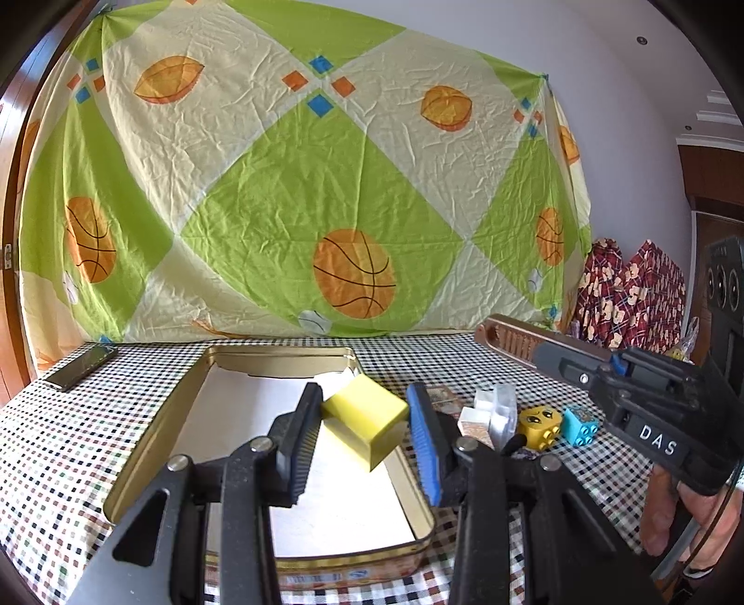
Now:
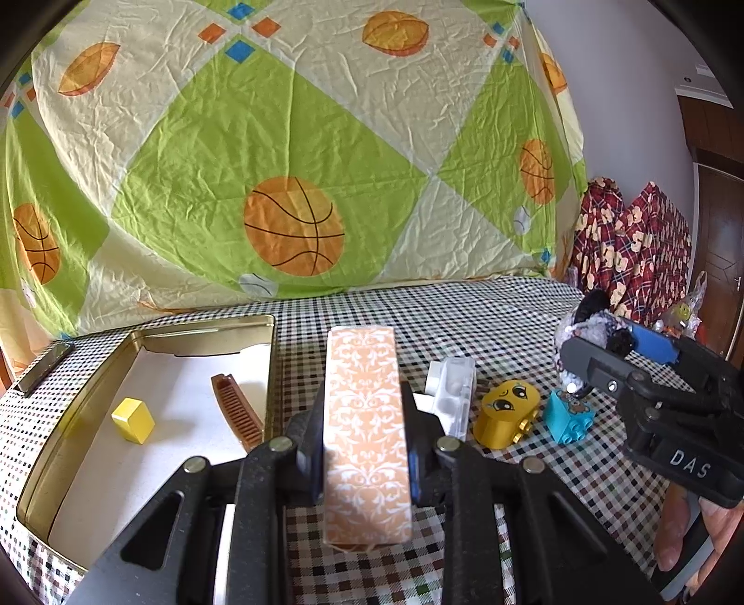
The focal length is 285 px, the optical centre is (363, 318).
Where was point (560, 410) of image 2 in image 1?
[573, 421]
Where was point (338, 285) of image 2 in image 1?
[383, 329]
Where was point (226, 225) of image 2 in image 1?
[297, 265]
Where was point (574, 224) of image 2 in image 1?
[578, 282]
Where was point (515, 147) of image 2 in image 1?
[534, 216]
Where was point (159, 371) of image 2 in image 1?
[235, 387]
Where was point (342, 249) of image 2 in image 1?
[392, 298]
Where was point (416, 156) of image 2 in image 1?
[456, 223]
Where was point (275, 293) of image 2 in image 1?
[327, 331]
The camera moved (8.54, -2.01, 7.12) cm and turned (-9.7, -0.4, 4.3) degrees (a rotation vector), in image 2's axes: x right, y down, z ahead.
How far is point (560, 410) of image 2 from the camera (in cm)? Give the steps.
Match in image 1: (573, 421)
Lens distortion: too large to triangulate
Estimated depth ≈ 18.7 cm
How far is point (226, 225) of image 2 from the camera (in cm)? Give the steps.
Match in image 1: (297, 265)
Lens distortion: too large to triangulate
Estimated depth ≈ 36.9 cm
